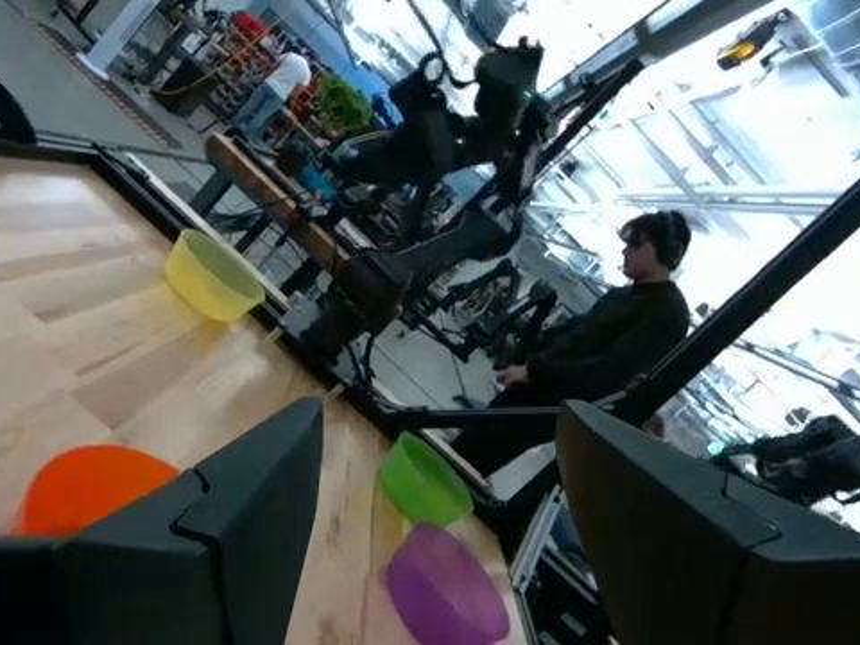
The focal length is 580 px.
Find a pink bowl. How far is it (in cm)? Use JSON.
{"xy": [443, 592], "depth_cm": 46.4}
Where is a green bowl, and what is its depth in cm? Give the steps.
Pixel: (427, 491)
Endpoints: (389, 452), (456, 519)
Apparent size = √((456 − 389)² + (519 − 452)²) = 95 px
True size ≈ 10.7 cm
Depth = focal length × true size / apparent size = 580 × 10.7 / 95 = 65.3 cm
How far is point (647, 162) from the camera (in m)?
4.677
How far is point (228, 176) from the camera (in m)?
1.718
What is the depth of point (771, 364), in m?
4.401
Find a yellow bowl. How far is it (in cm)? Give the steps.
Pixel: (212, 280)
Endpoints: (172, 250), (252, 307)
Apparent size = √((252 − 172)² + (307 − 250)²) = 98 px
True size ≈ 10.5 cm
Depth = focal length × true size / apparent size = 580 × 10.5 / 98 = 62.1 cm
